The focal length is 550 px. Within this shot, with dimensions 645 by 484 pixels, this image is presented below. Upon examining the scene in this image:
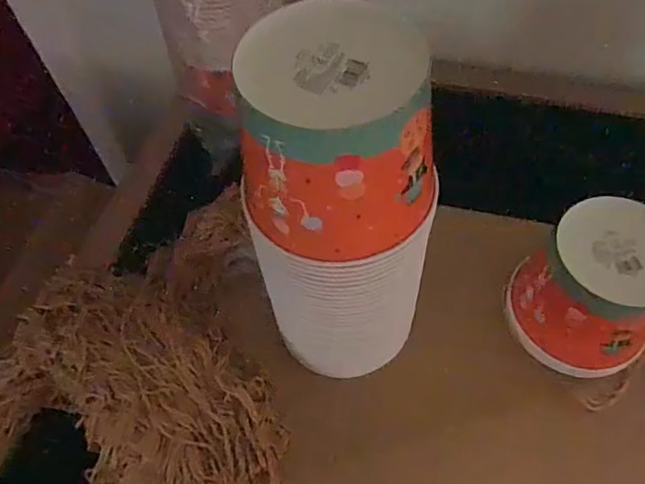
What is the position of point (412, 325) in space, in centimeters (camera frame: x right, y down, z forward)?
(10.7, 9.9, 65.9)

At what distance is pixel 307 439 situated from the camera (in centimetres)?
62.2

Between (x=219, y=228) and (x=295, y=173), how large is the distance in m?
0.35

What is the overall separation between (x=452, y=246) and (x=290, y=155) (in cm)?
39.0

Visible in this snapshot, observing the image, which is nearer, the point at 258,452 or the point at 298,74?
the point at 298,74

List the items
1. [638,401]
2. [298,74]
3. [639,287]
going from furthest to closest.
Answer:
1. [638,401]
2. [639,287]
3. [298,74]

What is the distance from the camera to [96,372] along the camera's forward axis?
1.956ft

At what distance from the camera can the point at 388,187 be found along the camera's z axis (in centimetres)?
37.4

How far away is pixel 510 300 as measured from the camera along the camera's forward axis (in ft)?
2.18

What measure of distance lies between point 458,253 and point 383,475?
274 millimetres

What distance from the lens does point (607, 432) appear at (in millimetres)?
602

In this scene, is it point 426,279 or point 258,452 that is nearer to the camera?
point 258,452

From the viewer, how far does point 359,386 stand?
0.66 metres

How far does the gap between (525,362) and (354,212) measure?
38.1 centimetres

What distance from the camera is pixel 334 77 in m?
0.36

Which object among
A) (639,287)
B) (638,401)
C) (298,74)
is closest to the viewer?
(298,74)

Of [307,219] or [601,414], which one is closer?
[307,219]

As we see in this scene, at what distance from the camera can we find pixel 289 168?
0.35 metres

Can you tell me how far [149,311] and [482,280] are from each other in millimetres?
402

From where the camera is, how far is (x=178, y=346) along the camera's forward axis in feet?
2.00

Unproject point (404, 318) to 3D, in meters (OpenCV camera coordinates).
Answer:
(0.096, 0.089, 0.646)

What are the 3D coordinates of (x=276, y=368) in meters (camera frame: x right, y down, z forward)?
(-0.053, 0.148, 0.653)

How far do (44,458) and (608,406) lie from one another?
0.63 metres
